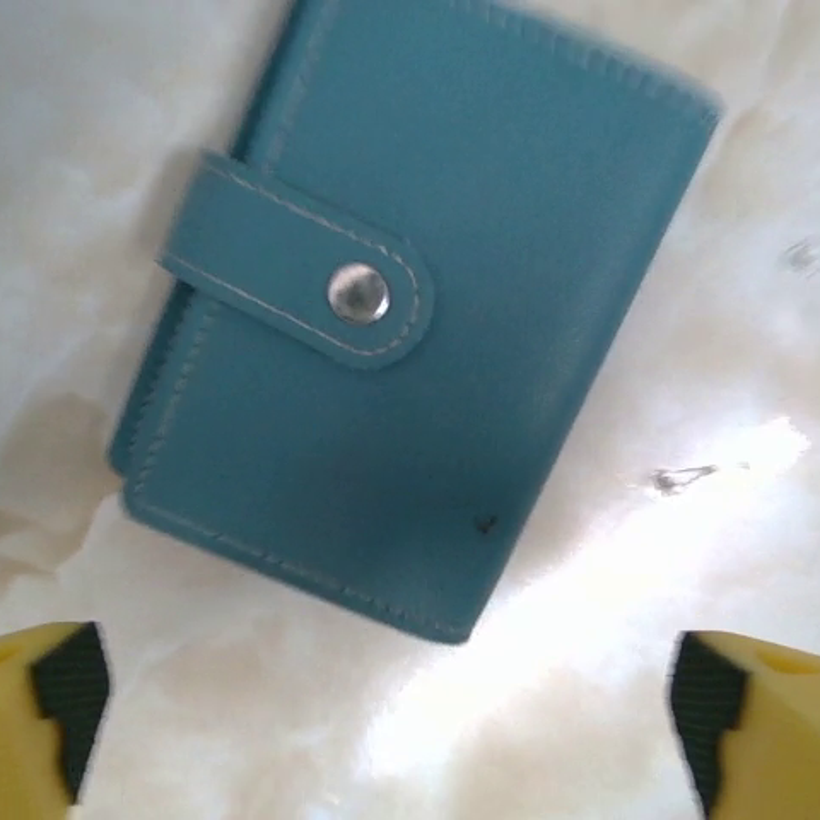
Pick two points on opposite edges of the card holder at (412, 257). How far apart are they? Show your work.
True size ≈ 7.5 cm
Opposite edges: (189, 192), (590, 386)
Apparent size = sqrt((590 - 189)^2 + (386 - 192)^2) = 445 px
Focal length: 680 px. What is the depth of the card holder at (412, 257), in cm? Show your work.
Depth = focal length * true size / apparent size = 680 * 7.5 / 445 = 11.5 cm
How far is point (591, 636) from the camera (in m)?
0.143
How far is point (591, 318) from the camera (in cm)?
11.3
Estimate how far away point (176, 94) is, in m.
0.126
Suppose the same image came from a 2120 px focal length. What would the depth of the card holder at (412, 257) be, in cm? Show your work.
Depth = focal length * true size / apparent size = 2120 * 7.5 / 445 = 35.7 cm
